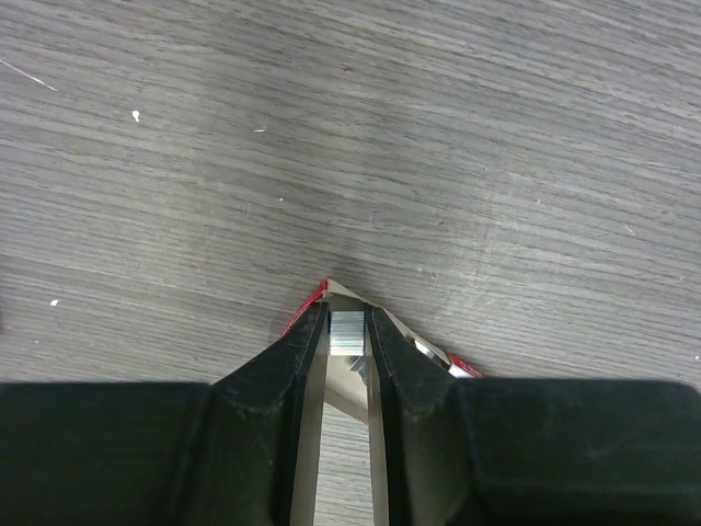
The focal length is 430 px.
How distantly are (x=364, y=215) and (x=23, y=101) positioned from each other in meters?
0.11

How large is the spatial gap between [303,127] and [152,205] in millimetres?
55

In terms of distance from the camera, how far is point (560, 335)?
0.528 ft

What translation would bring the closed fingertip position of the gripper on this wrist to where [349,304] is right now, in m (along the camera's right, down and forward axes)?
(0.002, -0.003, 0.002)

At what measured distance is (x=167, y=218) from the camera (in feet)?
0.46

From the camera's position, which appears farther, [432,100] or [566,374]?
[566,374]

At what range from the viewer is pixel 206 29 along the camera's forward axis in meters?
0.12

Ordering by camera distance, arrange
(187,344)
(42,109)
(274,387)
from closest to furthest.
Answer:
(274,387) < (42,109) < (187,344)

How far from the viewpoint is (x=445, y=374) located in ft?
0.29

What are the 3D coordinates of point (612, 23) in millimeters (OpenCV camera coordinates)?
(76, -70, 123)

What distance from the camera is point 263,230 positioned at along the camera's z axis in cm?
14.2

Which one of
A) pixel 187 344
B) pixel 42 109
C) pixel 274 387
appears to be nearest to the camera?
pixel 274 387

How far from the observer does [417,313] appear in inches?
6.11

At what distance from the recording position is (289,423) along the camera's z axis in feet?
0.21

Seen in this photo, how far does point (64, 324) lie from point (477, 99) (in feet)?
0.52

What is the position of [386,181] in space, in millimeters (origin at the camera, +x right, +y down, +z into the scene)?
(11, -27, 137)

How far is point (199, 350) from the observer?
15.8cm

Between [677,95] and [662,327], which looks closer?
[677,95]

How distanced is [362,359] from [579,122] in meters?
0.11

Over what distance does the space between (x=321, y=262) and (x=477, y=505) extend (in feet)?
0.37

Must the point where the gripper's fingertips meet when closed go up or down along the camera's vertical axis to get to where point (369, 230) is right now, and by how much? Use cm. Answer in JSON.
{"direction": "up", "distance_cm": 2.8}

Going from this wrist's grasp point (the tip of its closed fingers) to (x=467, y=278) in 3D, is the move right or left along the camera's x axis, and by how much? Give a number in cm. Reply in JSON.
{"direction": "right", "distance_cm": 4.3}

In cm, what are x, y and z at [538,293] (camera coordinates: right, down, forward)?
(6.8, 1.0, 15.4)

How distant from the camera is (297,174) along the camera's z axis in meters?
0.14

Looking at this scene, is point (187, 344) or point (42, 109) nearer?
point (42, 109)

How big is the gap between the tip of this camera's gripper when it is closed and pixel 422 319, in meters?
0.03

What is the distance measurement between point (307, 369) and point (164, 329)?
0.282 feet
